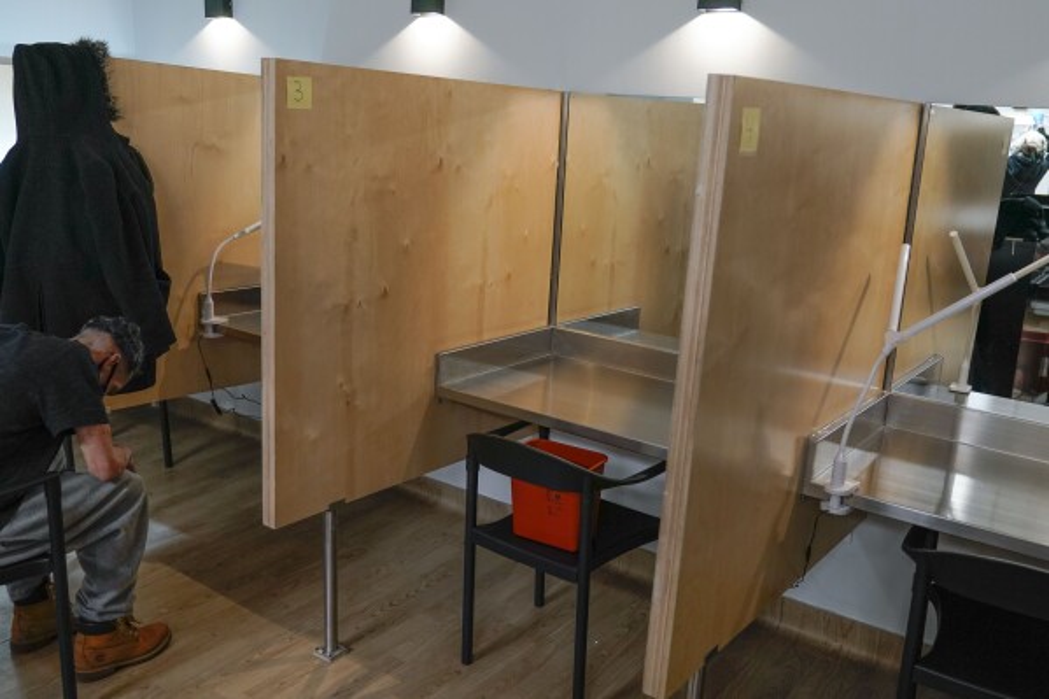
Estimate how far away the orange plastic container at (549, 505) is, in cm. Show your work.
Edge pixels: (568, 443), (535, 542)
Actual size ≈ 24.9 cm
Size in pixels = √((568 - 535)² + (542 - 443)²) = 104 px
Focal length ≈ 930 px
Depth = focal length × actual size / size in pixels = 930 × 24.9 / 104 = 222.7 cm
